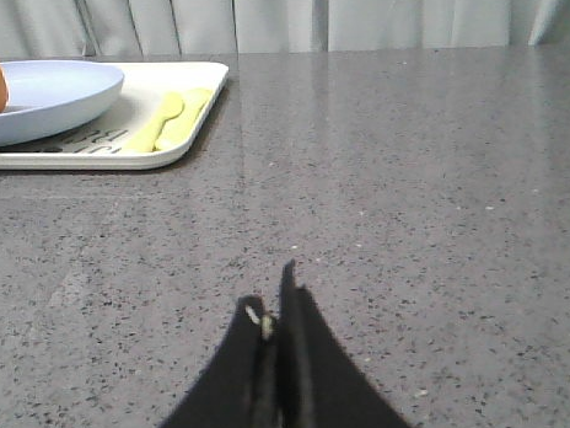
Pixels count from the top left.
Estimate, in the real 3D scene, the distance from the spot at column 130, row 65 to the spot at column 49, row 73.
It comes to 8.9 centimeters.
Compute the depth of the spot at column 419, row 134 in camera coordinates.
Its depth is about 46.3 centimeters.
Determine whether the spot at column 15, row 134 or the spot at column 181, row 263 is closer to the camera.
The spot at column 181, row 263 is nearer.
